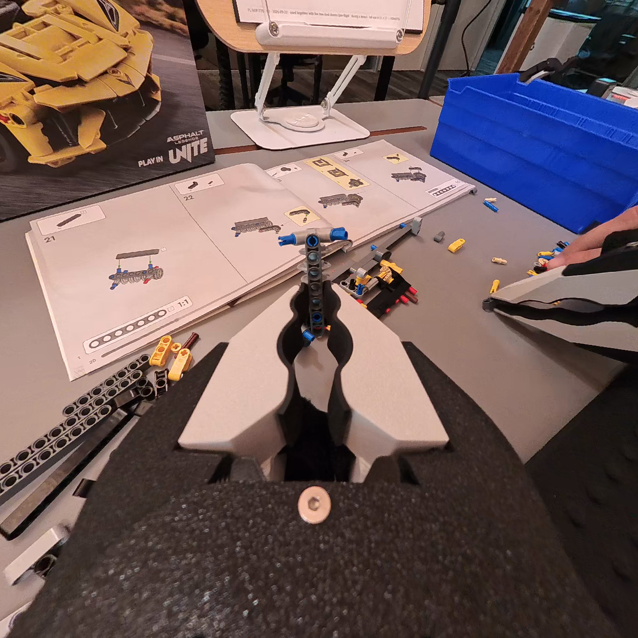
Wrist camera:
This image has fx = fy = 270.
What's the length of the vector from the surface at (48, 436) to the surface at (505, 585) (inches)? 8.6
Is the surface at (518, 538) out past 1.1 inches from the camera? yes
Can you estimate how far the surface at (359, 226) is from the surface at (385, 262) (inches)? 2.7
Judging by depth only, is the surface at (48, 436) nearer to the viewer than the surface at (558, 210)? yes
How far is the surface at (385, 262) from me, looking through this camera (inches)? 10.9
what depth is the surface at (505, 585) at
Report lengths in inches. 1.6
Find the real distance, not the image one, between the surface at (558, 210) and the surface at (518, 538). Report lengths in inches. 18.6
The surface at (359, 226) is how far from the camera (inches)? 12.5
